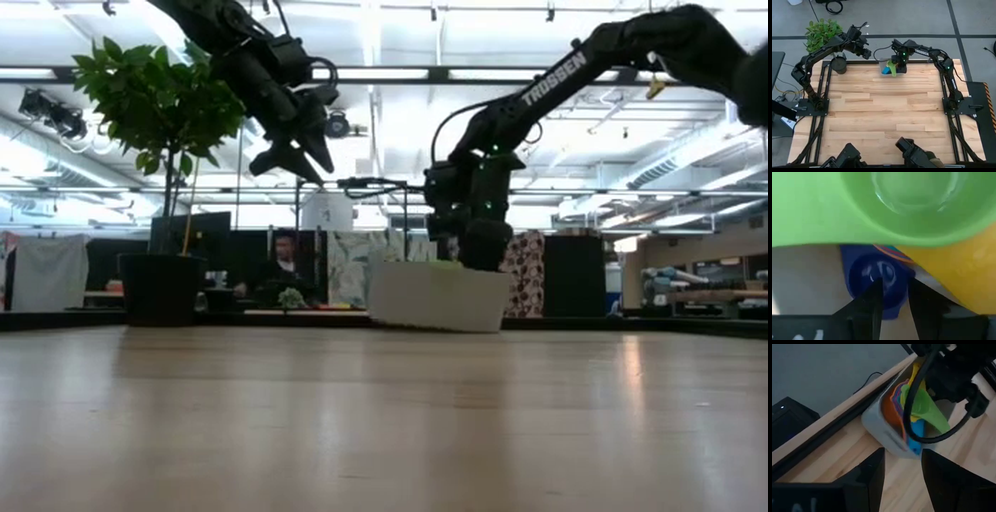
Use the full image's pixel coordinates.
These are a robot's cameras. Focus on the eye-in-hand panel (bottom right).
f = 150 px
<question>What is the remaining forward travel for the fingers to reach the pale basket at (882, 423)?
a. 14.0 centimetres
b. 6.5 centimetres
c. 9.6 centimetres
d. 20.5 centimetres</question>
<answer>a</answer>
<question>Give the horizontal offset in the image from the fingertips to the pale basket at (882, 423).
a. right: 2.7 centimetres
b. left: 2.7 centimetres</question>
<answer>b</answer>
